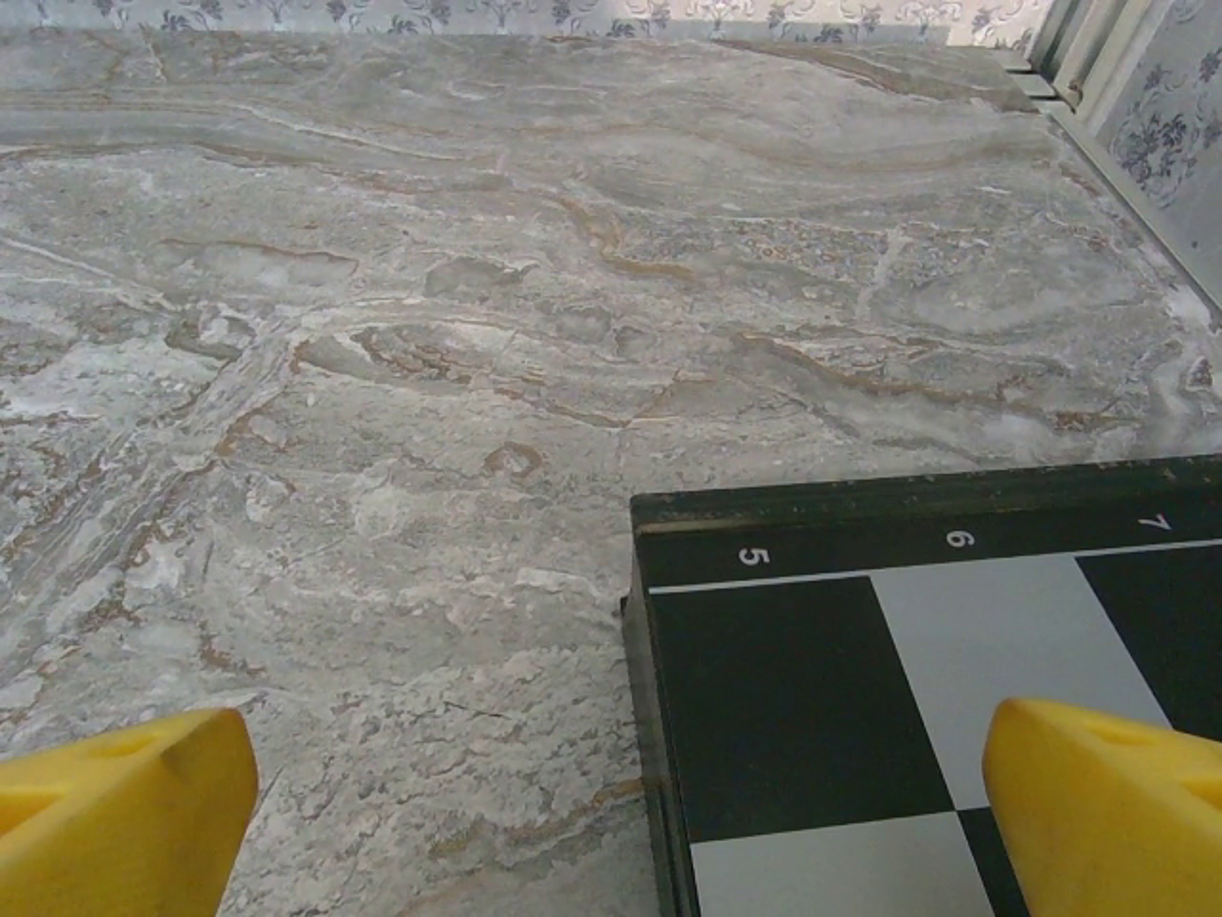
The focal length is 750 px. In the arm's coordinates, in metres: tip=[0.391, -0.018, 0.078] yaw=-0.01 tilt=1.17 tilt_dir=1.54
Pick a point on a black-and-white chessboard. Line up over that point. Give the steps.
Black-and-white chessboard: pixel (917, 669)
Going straight down, the gripper lands at: (606, 860)
Error right in the picture ~ 0.050 m
Error up in the picture ~ 0.019 m
Picture right, in the arm's axes = (cos(yaw), sin(yaw)) = (cos(-0.01), sin(-0.01)) = (1.000, -0.010)
Picture up, in the arm's axes = (-sin(yaw), cos(yaw)) = (0.010, 1.000)
Move = error right * picture right + error up * picture up = 0.050 * (1.000, -0.010) + 0.019 * (0.010, 1.000) = (0.050, 0.018) m
New position = tip + move = (0.391, -0.018) + (0.050, 0.018) = (0.441, 0.000) m
Length of the move = sqrt(0.050**2 + 0.018**2) = 0.053 m
Lined up already (within 0.02 m)? 0.053 >= 0.02, so no
